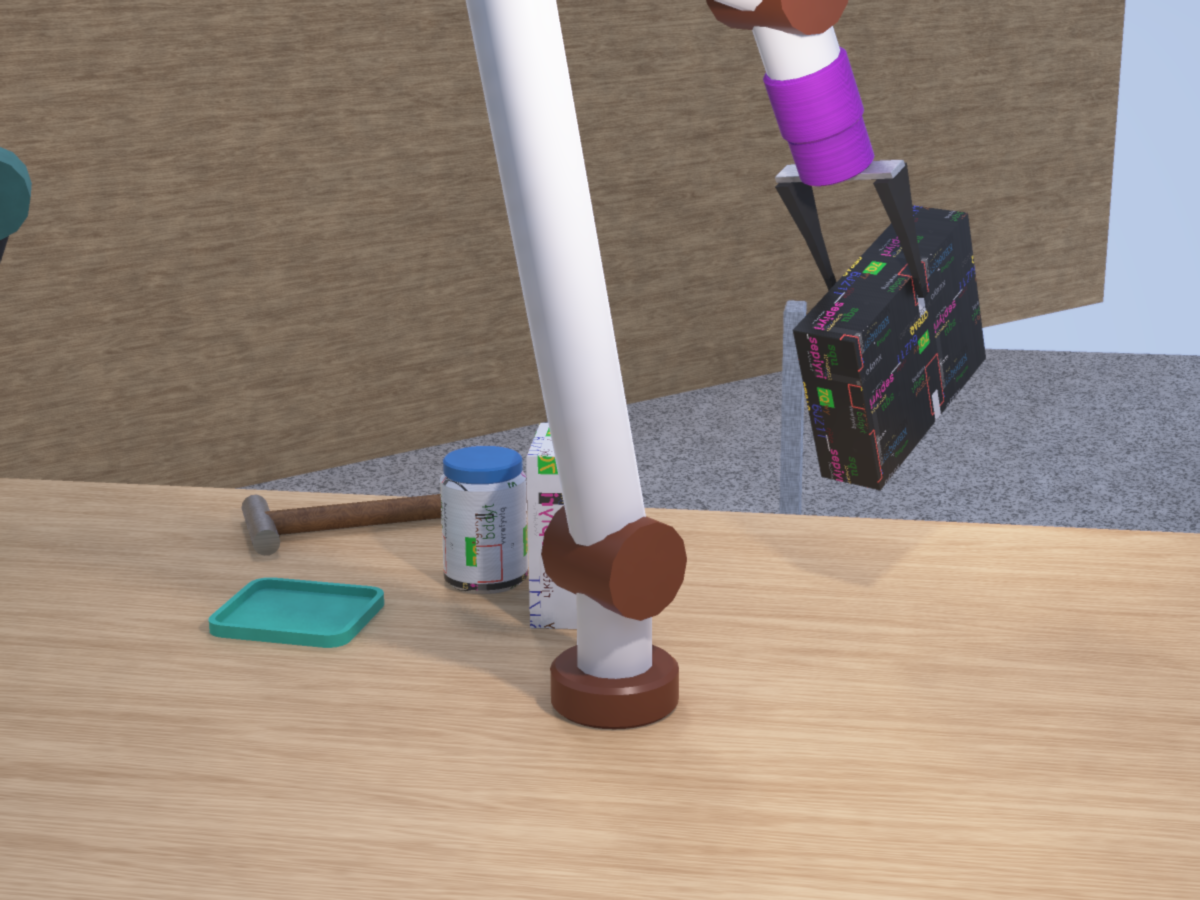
If I'm looking through this camera, how far away is the jar at [484, 519], in meters? A rough figure will do. Return JSON.
Answer:
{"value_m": 1.7}
How far does the box at [890, 349] lie from the point of view of this shot, in meters? A rough figure will do. Return JSON.
Answer:
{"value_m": 1.5}
dist the surface at [574, 165] to the tray at [297, 612], in meters? A rough figure will do. Return JSON.
Answer:
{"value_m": 0.6}
